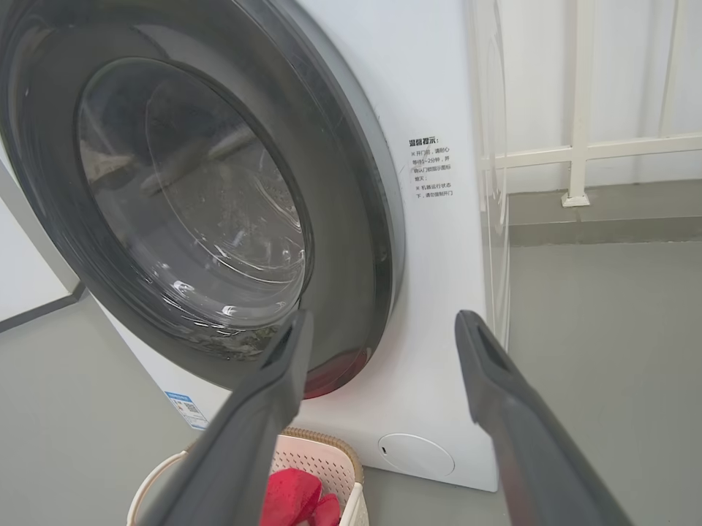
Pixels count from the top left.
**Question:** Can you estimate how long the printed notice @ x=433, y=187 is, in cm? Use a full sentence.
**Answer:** The real-world length of the printed notice @ x=433, y=187 comes to approximately 4.4 cm.

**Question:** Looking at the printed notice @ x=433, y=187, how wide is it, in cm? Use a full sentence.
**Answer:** The printed notice @ x=433, y=187 measures 2.9 cm across.

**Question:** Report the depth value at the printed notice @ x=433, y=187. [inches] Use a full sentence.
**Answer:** Measured from the camera, the printed notice @ x=433, y=187 is 10.5 in away.

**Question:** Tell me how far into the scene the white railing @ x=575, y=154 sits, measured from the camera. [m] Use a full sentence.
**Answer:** Along the camera's viewing axis, the white railing @ x=575, y=154 is 0.915 m out.

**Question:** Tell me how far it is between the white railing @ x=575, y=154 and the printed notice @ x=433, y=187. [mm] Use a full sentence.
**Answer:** The direct distance between the white railing @ x=575, y=154 and the printed notice @ x=433, y=187 works out to 835 mm.

